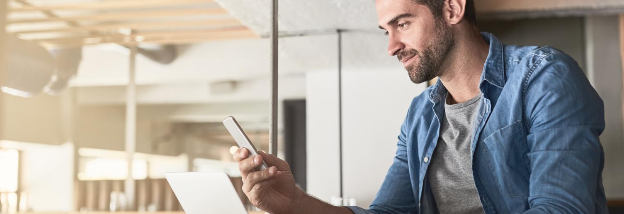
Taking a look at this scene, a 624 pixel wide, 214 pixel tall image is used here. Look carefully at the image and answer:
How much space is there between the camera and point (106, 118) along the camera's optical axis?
10.1 meters

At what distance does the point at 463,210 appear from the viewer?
4.67ft

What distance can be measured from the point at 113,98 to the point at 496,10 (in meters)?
6.91

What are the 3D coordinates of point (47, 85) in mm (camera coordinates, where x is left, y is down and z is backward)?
(2097, -168, -4539)

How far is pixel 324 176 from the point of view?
156 inches

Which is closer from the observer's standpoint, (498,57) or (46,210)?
(498,57)

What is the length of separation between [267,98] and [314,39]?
4.58m

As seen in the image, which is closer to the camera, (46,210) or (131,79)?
(131,79)

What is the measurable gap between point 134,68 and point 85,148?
3.88m

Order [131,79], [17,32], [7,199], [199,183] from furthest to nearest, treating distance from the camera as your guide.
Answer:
1. [7,199]
2. [131,79]
3. [17,32]
4. [199,183]

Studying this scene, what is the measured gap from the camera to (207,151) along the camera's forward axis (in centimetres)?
1039

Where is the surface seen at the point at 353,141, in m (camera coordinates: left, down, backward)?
(-0.28, 0.23, -3.86)

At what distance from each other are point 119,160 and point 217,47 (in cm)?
492

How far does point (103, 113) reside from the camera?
10.1 metres

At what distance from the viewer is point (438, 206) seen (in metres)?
1.46

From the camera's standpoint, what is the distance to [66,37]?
432 cm

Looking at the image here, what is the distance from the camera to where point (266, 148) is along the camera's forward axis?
30.9 feet

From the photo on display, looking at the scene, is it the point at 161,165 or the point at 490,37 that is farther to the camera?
the point at 161,165

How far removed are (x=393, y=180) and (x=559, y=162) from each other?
55cm

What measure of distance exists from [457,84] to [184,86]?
678cm

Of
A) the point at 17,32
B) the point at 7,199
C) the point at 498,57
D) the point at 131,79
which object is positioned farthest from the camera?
the point at 7,199

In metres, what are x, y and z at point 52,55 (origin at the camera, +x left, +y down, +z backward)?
(2.06, -0.41, -4.53)

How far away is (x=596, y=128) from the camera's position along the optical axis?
1.13 meters
